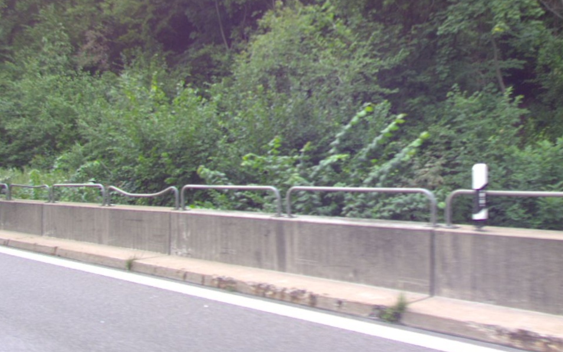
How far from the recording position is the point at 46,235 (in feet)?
43.1

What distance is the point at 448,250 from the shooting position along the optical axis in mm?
5986

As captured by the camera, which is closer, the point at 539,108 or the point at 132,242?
the point at 132,242

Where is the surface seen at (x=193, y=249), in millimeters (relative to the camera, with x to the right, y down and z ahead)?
(-1346, 1104, 9277)

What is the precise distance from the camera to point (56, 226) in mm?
12782

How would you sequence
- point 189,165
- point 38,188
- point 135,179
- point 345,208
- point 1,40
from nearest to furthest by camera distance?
point 345,208, point 189,165, point 38,188, point 135,179, point 1,40

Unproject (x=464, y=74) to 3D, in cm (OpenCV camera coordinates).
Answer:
(588, -318, 1845)

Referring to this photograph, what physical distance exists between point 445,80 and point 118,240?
13.4 metres

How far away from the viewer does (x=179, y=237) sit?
950 cm

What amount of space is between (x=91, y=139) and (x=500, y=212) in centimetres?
1259

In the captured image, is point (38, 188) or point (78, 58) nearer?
point (38, 188)

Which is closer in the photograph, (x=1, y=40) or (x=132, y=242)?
(x=132, y=242)

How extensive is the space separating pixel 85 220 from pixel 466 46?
37.7 ft

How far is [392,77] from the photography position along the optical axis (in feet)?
67.8

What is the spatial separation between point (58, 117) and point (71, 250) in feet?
43.2

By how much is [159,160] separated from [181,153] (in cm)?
91

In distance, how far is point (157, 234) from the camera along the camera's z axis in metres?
9.99

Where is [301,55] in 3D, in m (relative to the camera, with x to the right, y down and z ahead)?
(0.53, -2.93, 14.78)

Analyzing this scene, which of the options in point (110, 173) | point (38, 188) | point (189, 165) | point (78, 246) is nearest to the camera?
point (78, 246)

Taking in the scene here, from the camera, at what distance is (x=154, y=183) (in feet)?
57.5

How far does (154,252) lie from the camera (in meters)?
9.99

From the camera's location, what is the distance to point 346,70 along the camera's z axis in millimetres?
15233

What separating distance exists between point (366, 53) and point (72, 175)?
9.22m
